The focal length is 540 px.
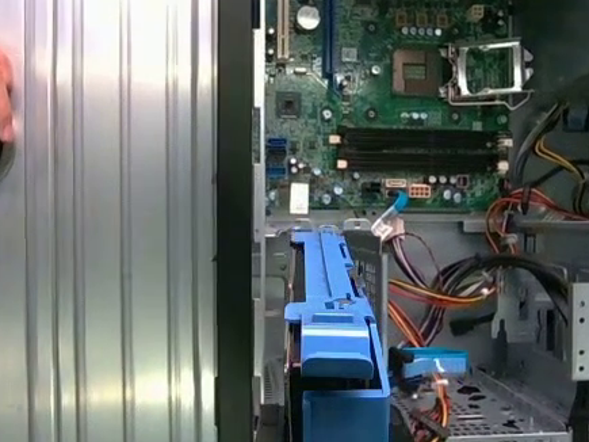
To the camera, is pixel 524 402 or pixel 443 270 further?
pixel 443 270

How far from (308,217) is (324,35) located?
155 millimetres

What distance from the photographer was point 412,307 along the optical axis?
1.468 feet

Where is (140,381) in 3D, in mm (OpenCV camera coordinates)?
(-133, 139, 461)

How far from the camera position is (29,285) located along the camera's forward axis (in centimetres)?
45.4

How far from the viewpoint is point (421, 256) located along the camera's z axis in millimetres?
474

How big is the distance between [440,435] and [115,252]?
0.300 m

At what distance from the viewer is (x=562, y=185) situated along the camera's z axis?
487mm

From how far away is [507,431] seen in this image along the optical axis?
345 millimetres

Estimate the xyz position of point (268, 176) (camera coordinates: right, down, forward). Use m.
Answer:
(-0.021, -0.037, 0.449)

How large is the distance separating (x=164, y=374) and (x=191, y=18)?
310 mm

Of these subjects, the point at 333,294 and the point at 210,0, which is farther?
the point at 210,0

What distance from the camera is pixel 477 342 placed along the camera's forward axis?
0.485 metres

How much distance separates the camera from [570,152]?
49.0 cm

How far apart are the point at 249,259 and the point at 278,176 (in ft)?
0.541

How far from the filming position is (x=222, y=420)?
29.5 cm

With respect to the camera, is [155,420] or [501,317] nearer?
[501,317]

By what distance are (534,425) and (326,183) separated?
0.781 ft

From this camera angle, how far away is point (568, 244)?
15.20 inches

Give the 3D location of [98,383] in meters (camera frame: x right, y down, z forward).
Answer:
(-0.169, 0.139, 0.458)

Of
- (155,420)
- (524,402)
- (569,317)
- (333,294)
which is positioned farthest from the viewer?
(155,420)

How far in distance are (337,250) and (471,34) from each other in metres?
0.347

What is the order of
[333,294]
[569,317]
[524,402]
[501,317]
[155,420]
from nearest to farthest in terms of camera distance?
[333,294] < [569,317] < [524,402] < [501,317] < [155,420]
